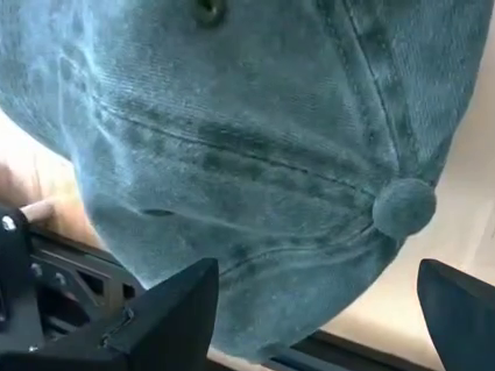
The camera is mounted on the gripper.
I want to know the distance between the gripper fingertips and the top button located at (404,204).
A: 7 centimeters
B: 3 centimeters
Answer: B
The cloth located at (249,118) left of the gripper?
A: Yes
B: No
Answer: A
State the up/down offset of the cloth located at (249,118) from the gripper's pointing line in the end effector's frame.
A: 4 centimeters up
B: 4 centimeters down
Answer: A
